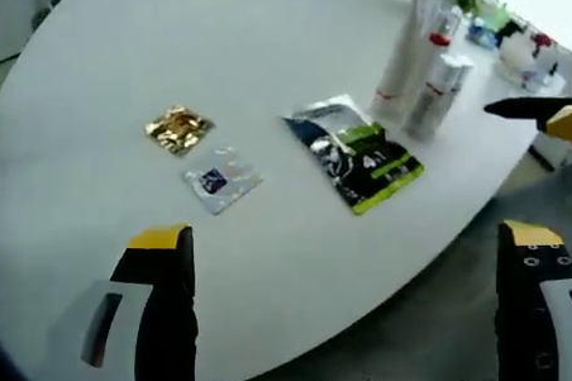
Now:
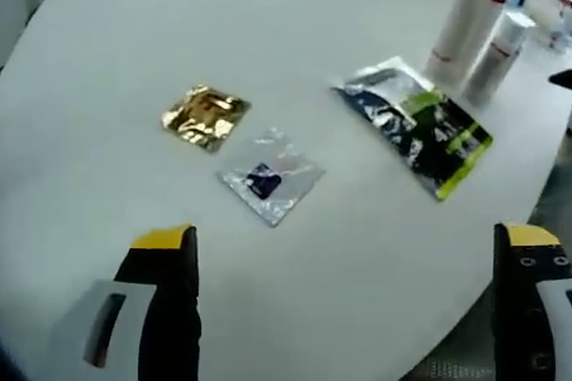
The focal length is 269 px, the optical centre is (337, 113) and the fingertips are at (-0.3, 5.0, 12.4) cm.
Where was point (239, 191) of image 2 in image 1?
[195, 187]
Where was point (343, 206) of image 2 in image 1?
[272, 208]
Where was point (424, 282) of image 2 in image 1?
[331, 279]
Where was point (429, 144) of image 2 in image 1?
[357, 169]
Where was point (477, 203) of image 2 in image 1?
[394, 220]
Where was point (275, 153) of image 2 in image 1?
[227, 161]
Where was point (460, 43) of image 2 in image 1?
[402, 82]
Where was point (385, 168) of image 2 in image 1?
[313, 184]
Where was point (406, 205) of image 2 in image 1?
[326, 215]
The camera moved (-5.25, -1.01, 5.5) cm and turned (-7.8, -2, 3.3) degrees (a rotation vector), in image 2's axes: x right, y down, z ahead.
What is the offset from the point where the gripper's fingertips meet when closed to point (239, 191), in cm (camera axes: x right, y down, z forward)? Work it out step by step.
In image 1: (195, 187)
Lens distortion: too large to triangulate
Depth by eye ≈ 18.0 cm
Right of the camera ≈ -7.1 cm
Down from the camera ≈ 5.7 cm
From the fingertips = (right, down, depth) - fingertips = (-7.1, 5.7, 18.0) - (-0.3, 5.0, 12.4) = (-6.8, 0.7, 5.6) cm
Would closing now pinch that exact spot? no
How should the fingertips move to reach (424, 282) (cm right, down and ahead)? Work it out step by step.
In image 1: (331, 279)
Lens distortion: too large to triangulate
Depth by eye ≈ 15.6 cm
Right of the camera ≈ 6.2 cm
Down from the camera ≈ 12.0 cm
From the fingertips = (right, down, depth) - fingertips = (6.2, 12.0, 15.6) - (-0.3, 5.0, 12.4) = (6.5, 7.0, 3.2) cm
Would closing now pinch that exact spot? no
